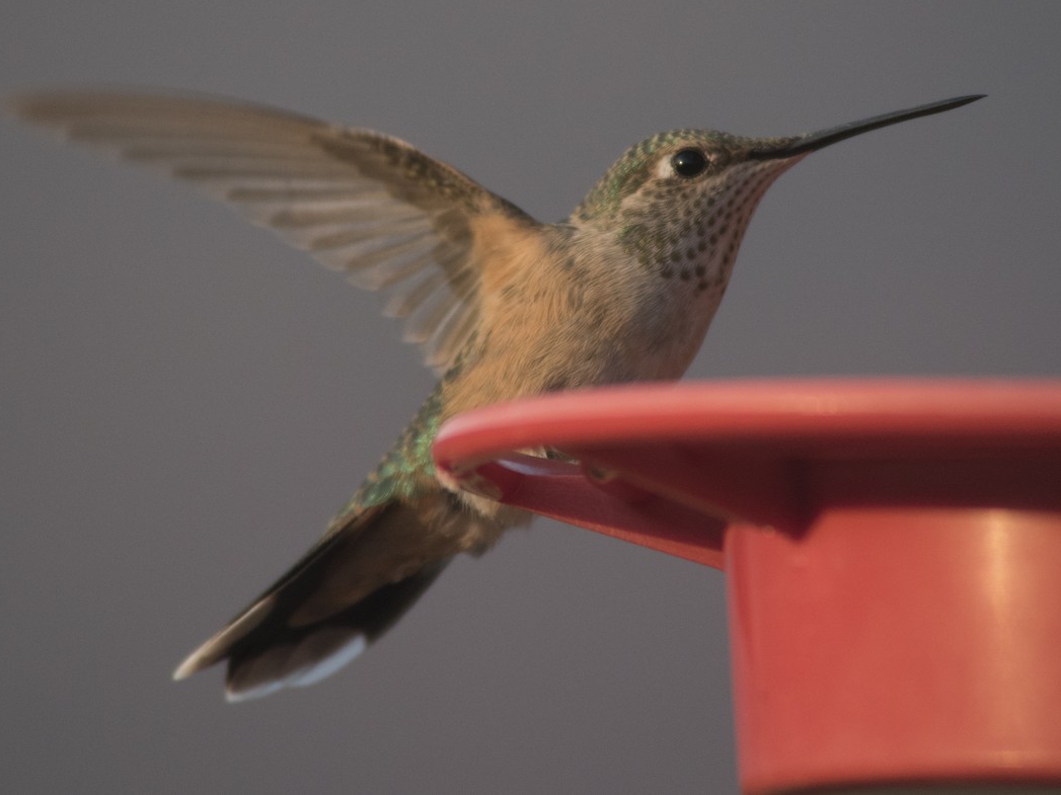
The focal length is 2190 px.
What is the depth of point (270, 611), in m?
0.18
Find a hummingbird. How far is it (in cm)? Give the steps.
Position in the image: (458, 317)
Edge pixels: (180, 667), (976, 98)
Span in pixels = √((976 − 180)² + (667 − 98)²) = 978 px
Actual span ≈ 8.1 cm
Depth = focal length × actual span / span in pixels = 2190 × 8.1 / 978 = 18.1 cm
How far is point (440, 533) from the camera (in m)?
0.18
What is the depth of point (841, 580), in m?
0.12
